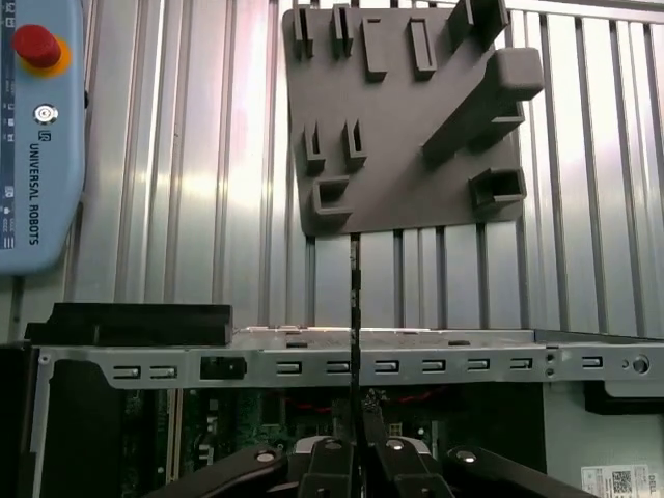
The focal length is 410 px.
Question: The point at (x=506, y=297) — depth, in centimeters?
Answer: I'd say 37.8 cm.

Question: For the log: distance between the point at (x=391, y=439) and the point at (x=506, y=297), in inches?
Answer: roughly 11.8 in

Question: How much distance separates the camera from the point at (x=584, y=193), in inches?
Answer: It's about 15.8 in away.

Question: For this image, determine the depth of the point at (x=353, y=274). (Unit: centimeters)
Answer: About 35.9 cm.

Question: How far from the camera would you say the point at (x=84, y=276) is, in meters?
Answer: 0.336 m, roughly.

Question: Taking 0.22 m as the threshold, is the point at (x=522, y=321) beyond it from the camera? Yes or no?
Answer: Yes.

